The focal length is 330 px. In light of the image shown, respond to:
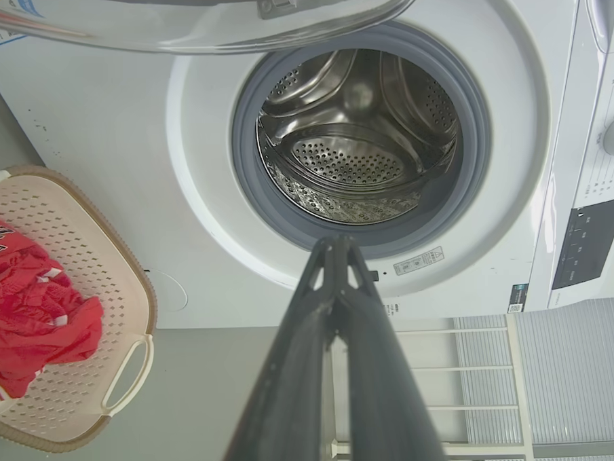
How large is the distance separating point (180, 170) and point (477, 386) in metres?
1.526

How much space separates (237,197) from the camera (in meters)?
0.513

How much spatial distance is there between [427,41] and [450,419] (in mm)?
1572

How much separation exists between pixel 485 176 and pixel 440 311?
0.791ft

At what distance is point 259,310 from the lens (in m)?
0.620

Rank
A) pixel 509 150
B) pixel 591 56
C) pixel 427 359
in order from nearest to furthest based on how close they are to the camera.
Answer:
pixel 591 56, pixel 509 150, pixel 427 359

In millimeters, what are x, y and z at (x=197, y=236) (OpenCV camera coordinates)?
(-173, 9, 548)

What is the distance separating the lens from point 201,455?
85.6 centimetres

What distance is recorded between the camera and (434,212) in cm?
48.2

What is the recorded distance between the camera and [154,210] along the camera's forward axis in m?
0.534

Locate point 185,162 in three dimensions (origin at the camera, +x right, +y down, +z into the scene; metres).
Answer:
(-0.172, -0.097, 0.494)

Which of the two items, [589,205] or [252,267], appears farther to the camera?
[252,267]

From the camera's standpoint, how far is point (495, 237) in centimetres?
46.3

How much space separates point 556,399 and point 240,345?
4.491ft

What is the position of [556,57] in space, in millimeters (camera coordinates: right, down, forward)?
(271, -190, 327)

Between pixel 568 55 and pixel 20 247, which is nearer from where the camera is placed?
pixel 568 55

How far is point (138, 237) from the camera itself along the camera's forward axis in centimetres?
57.1

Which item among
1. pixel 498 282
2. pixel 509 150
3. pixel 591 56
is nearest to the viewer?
pixel 591 56

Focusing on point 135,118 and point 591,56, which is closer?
point 591,56

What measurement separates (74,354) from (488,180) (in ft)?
2.043

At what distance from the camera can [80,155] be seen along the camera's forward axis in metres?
0.504

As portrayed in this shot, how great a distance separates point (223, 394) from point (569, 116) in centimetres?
102.3

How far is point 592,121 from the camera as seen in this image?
1.169 ft
